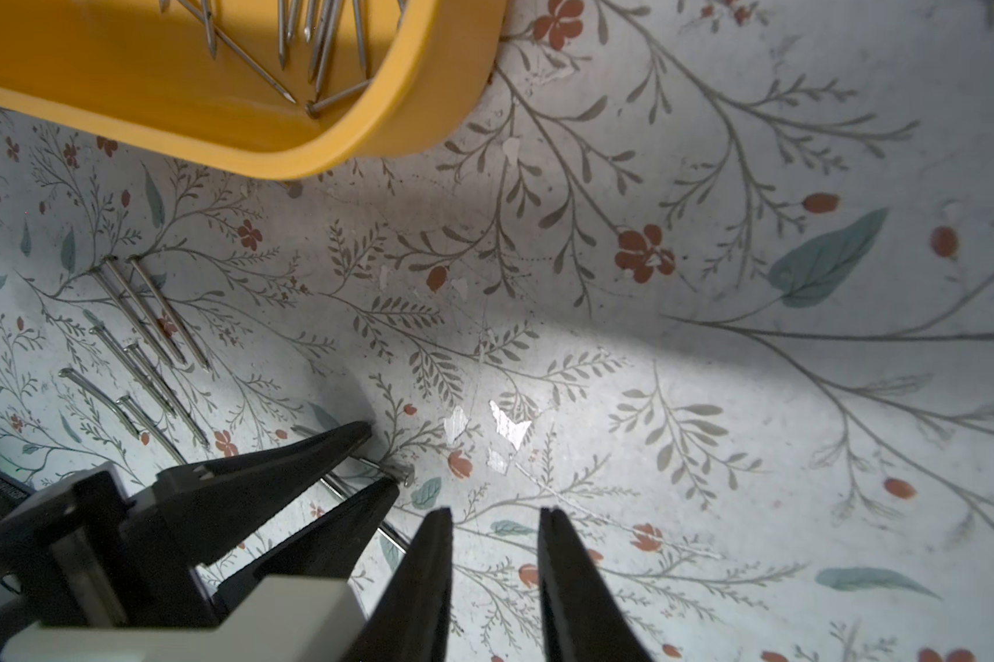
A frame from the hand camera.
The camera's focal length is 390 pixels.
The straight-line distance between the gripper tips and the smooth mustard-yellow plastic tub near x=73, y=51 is 27.5 centimeters.
